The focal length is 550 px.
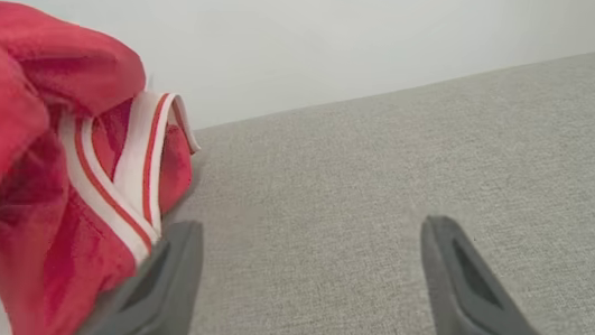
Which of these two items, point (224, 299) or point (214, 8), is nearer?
point (224, 299)

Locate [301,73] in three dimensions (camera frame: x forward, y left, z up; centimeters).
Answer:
(59.8, -0.6, 10.0)

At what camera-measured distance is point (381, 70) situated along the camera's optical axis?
0.60 m

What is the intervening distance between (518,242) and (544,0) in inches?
16.42

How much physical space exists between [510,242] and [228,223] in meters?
0.14

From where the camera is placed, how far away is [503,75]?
0.45 meters

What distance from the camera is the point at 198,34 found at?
1.902ft

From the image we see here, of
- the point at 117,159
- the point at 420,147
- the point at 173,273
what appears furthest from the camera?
the point at 420,147

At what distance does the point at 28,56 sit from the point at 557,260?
9.53 inches

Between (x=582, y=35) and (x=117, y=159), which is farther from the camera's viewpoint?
(x=582, y=35)

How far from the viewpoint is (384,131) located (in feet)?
1.21

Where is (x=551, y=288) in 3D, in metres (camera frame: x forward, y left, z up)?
(0.212, -0.103, -0.049)

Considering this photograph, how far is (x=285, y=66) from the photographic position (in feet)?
1.95

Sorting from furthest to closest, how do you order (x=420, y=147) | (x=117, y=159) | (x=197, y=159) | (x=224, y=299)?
(x=197, y=159) > (x=420, y=147) > (x=117, y=159) > (x=224, y=299)

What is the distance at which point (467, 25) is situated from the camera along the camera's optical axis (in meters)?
0.58

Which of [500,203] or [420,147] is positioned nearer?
[500,203]

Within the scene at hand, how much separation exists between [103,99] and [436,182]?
0.578 ft

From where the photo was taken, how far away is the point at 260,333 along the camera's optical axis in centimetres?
22.0

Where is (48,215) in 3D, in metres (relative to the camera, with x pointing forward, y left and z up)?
(0.236, 0.104, -0.021)

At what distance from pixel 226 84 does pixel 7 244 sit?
0.40 m

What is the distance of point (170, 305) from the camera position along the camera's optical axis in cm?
9.2

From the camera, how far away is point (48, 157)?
249 mm

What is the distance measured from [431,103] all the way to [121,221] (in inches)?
9.67
